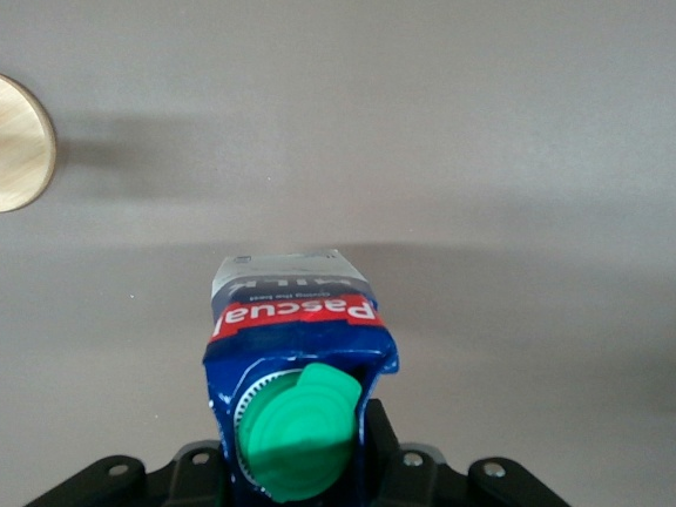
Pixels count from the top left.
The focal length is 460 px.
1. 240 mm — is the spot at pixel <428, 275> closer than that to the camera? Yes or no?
No
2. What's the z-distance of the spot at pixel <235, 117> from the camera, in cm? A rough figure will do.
About 42 cm
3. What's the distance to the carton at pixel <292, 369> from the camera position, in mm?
About 118 mm
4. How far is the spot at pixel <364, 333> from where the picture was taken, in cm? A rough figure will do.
About 13 cm
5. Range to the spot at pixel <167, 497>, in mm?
About 99 mm
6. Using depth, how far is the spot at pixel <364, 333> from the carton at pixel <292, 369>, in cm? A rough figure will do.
About 2 cm
